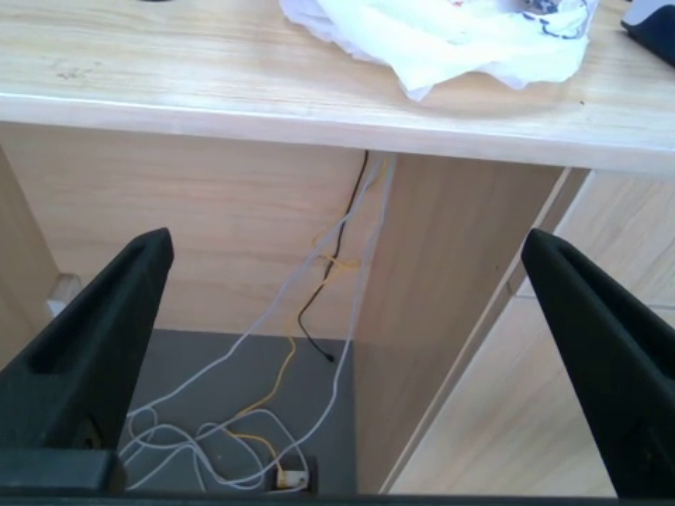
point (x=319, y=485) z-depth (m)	1.04
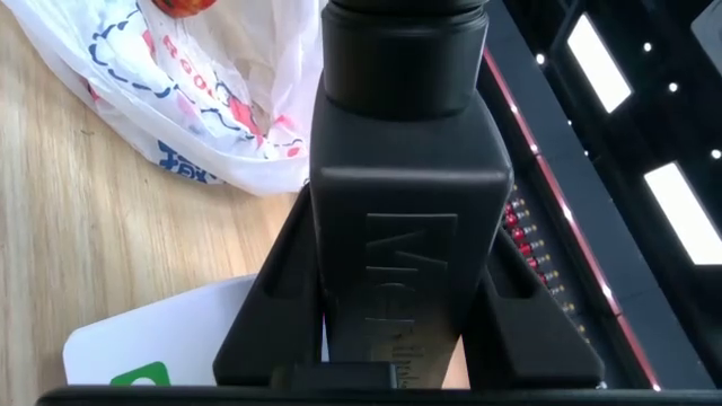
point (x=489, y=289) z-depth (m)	0.08
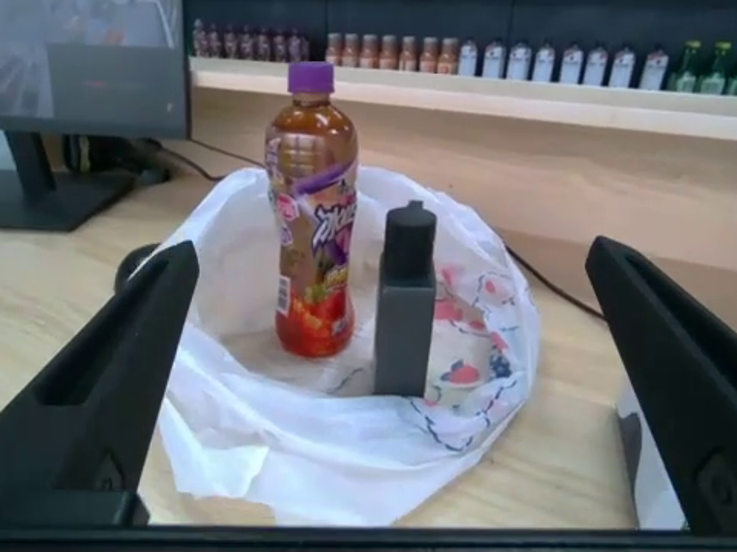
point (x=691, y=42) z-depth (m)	1.70
